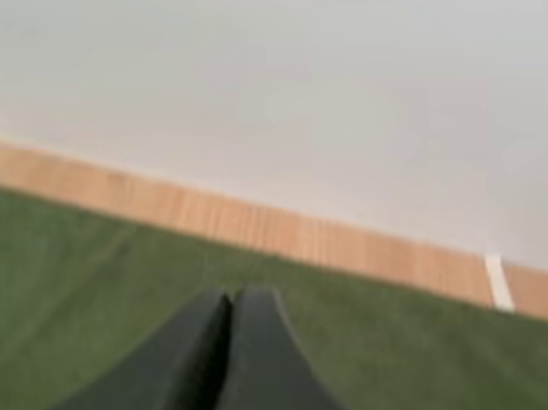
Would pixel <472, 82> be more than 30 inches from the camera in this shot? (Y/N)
N

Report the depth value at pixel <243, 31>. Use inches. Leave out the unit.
17.6

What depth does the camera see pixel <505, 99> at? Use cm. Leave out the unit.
45.1

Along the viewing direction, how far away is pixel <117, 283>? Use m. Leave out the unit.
0.406

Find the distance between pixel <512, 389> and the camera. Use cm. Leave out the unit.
40.0

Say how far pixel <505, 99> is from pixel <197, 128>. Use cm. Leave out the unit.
20.8

